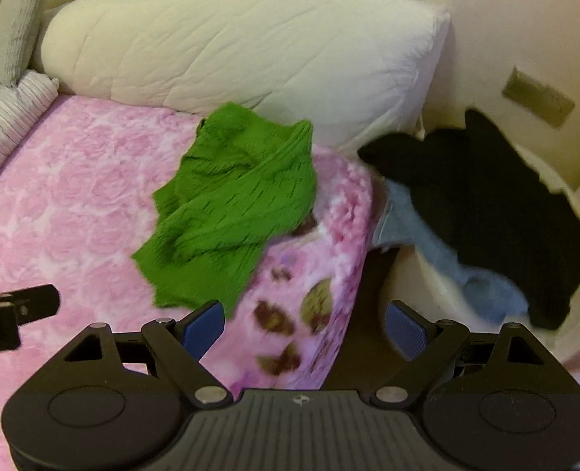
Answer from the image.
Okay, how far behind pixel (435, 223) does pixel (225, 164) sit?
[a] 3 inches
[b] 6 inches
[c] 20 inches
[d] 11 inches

a

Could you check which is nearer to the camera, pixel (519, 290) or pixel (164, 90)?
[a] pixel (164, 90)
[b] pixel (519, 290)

b

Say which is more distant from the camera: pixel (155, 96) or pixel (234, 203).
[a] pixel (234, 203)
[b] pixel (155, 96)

b

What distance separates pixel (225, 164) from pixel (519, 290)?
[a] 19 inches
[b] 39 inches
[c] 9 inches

a

